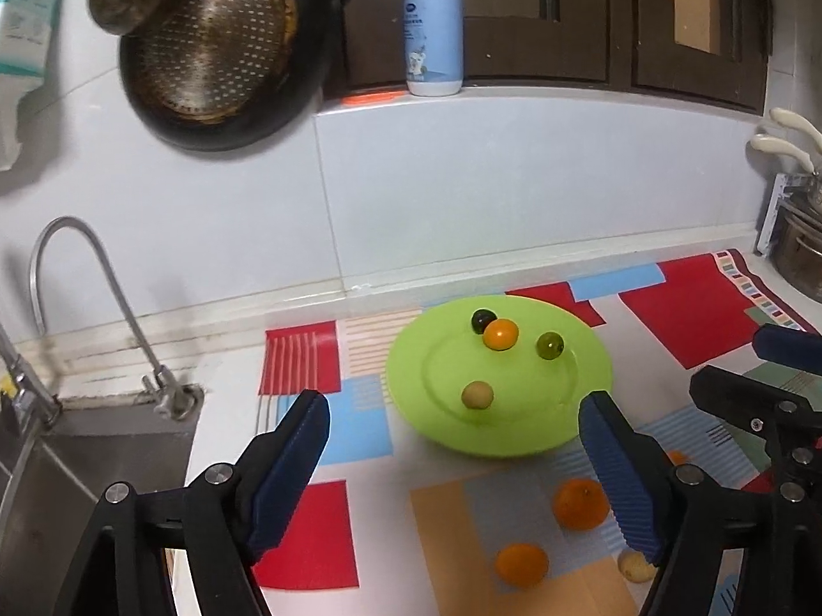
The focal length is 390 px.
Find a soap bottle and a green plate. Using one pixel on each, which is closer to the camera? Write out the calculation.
Soap bottle: pixel (432, 7), depth ≈ 30.2 cm
Green plate: pixel (439, 353), depth ≈ 40.1 cm
Depths: 30.2 < 40.1
Answer: soap bottle
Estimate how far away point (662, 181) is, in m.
0.47
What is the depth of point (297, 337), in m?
0.42
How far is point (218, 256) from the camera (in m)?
0.38
